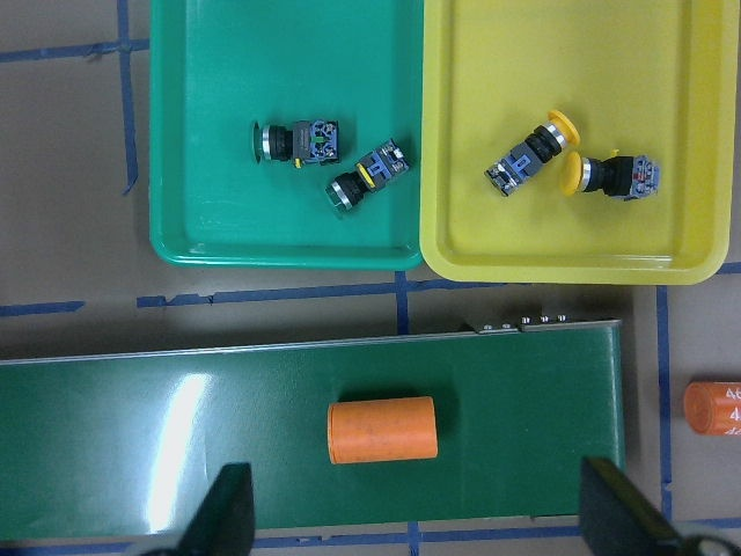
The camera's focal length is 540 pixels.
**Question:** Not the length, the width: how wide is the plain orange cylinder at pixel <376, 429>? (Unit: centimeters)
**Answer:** It measures about 4.6 cm.

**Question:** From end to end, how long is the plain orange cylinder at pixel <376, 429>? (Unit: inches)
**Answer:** 3.2 in end to end.

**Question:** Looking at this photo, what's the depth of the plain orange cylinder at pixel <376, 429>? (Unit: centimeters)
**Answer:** About 41.0 cm.

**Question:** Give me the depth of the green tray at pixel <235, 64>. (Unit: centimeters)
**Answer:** Depth: 49.2 cm.

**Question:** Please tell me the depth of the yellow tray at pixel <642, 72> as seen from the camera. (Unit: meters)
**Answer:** Somewhere near 0.480 m.

